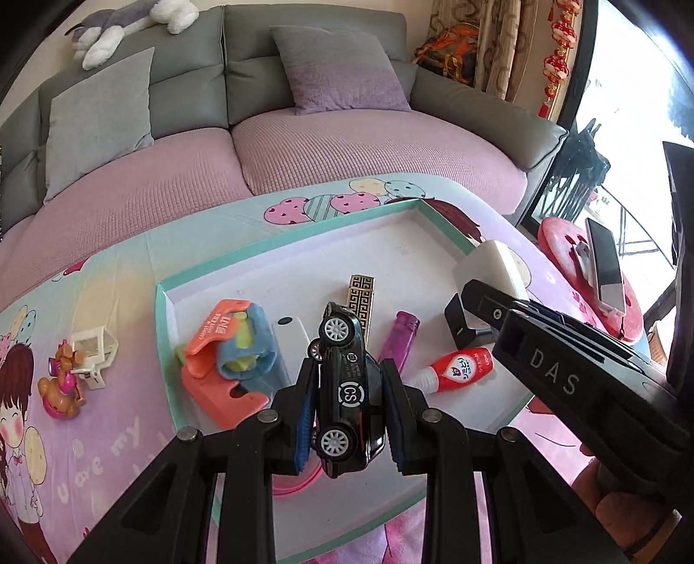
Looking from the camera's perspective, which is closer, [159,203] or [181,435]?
[181,435]

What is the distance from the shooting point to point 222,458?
0.209 feet

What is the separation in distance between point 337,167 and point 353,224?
21.8 centimetres

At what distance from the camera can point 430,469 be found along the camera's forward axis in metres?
0.062

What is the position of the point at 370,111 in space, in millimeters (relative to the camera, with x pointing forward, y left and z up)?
(654, -75, 561)

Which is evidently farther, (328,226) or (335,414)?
(328,226)

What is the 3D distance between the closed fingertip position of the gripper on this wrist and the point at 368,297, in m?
0.091

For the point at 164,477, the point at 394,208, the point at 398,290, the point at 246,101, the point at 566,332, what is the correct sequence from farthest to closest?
the point at 246,101 → the point at 394,208 → the point at 398,290 → the point at 566,332 → the point at 164,477

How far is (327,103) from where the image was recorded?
0.609 m

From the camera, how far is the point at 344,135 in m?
0.485

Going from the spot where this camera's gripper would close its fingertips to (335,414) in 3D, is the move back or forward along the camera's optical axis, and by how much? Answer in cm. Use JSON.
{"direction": "back", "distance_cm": 4.1}

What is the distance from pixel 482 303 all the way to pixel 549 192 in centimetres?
180.6

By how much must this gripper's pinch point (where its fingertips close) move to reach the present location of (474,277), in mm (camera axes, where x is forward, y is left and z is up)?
(17, -78, 48)

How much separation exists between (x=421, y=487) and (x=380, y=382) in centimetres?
10.8

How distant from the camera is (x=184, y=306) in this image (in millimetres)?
209

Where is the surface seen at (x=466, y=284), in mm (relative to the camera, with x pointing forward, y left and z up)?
(144, -70, 8)

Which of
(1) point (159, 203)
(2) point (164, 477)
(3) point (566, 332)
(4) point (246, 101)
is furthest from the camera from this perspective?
(4) point (246, 101)

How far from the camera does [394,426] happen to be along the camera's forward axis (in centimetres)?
7.9

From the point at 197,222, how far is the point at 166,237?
0.044 m

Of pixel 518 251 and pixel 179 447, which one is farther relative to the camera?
pixel 518 251

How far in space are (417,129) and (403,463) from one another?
2.418 feet

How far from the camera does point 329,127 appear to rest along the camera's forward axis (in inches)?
20.31

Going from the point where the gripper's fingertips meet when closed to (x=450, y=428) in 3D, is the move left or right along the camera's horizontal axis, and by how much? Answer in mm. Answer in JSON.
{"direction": "right", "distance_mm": 32}

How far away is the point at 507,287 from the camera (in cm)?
12.8

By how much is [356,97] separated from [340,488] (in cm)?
88.0

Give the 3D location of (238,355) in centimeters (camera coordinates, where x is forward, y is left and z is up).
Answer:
(14.7, 6.4, -3.4)

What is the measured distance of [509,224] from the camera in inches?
13.31
